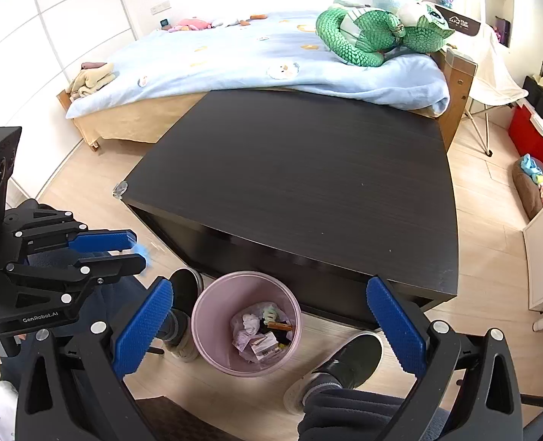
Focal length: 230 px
<question>The surface at [361, 98] and the surface at [319, 158]: which of them is farther from the lens?</question>
<answer>the surface at [361, 98]</answer>
<question>The surface at [292, 256] and the surface at [183, 189]: which of them is farther from the lens?</question>
<answer>the surface at [183, 189]</answer>
<question>The surface at [468, 201] and the surface at [303, 301]: which of them is farther from the lens?</question>
<answer>the surface at [468, 201]</answer>
<question>Tell me the distance between the camera and the surface at [135, 314].</question>
<answer>7.7 cm</answer>
